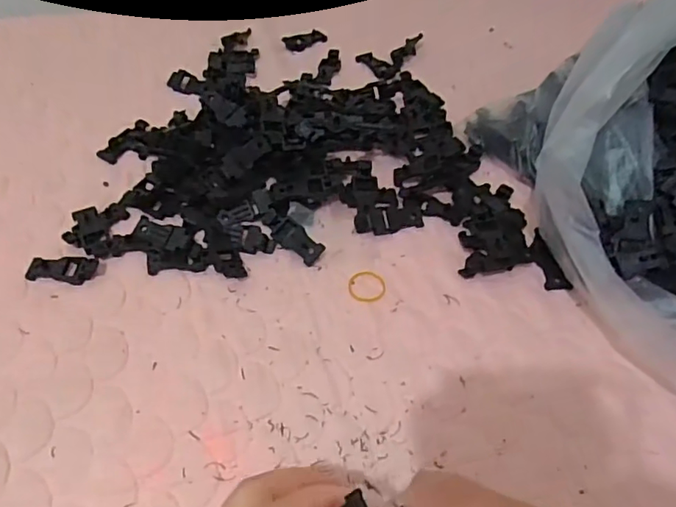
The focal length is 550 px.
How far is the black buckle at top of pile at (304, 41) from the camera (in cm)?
63.6
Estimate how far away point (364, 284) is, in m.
0.407
